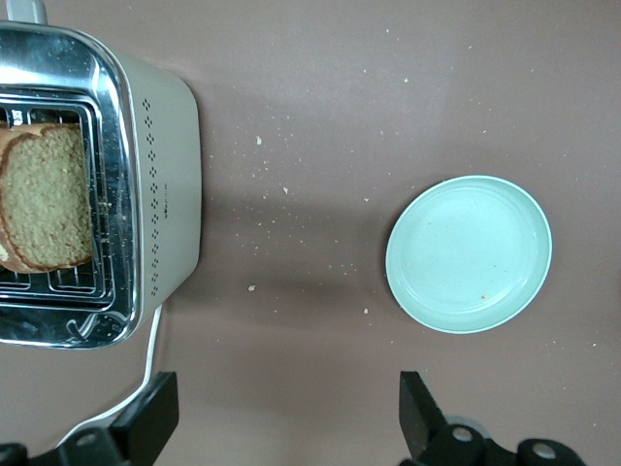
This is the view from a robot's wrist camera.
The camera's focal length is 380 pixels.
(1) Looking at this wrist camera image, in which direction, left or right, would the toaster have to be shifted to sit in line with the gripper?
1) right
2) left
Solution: 1)
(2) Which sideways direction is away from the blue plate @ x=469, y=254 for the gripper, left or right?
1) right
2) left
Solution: 2)
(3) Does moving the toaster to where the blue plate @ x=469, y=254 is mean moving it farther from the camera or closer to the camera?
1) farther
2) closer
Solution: 1)
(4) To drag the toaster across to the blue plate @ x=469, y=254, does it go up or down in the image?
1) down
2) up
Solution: 1)
